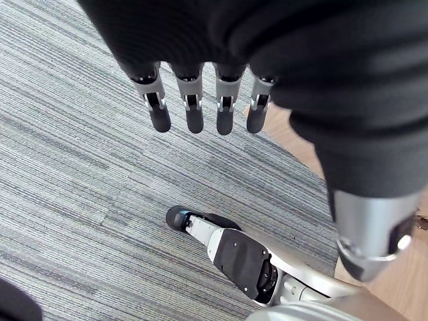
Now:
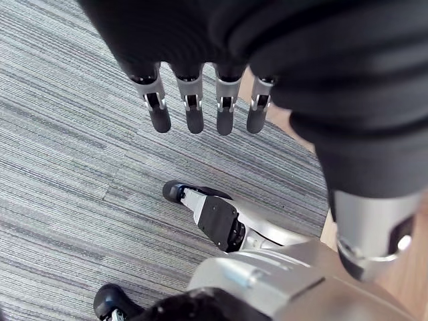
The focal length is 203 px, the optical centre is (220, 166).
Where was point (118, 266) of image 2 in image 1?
[112, 302]
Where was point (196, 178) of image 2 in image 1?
[203, 203]
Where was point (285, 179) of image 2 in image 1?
[296, 208]
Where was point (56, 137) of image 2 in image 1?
[56, 155]
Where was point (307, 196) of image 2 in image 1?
[320, 227]
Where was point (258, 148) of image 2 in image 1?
[268, 174]
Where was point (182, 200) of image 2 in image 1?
[187, 228]
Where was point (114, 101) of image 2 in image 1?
[122, 120]
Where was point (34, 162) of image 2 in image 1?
[30, 181]
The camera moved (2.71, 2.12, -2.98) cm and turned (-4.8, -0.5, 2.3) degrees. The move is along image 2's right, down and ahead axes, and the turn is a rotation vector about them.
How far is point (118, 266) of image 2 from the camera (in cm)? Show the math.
Match in image 1: (112, 302)
Lens distortion: small
With the camera's turn undone = (112, 302) rotated by (4.8, 0.5, -2.3) degrees = (125, 282)
Shift in y = 282 - 266 = 16 px
Pixels from centre = 282 - 166 = 116 px
Depth = (focal length · move down - pixels from centre · move ahead) / shift = (203 · 2.12 - 116 · (-2.98)) / 16 = (430.36 - (-345.68)) / 16 = 776.04 / 16 = 48.5 cm
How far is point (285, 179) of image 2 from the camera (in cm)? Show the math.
Match in image 1: (296, 208)
Lens distortion: small
With the camera's turn undone = (296, 208) rotated by (4.8, 0.5, -2.3) degrees = (298, 188)
Shift in x = 298 - 285 = 13 px
Pixels from centre = 298 - 220 = 78 px
Depth = (focal length · move right - pixels from centre · move ahead) / shift = (203 · 2.71 - 78 · (-2.98)) / 13 = (550.13 - (-232.44)) / 13 = 782.57 / 13 = 60.2 cm
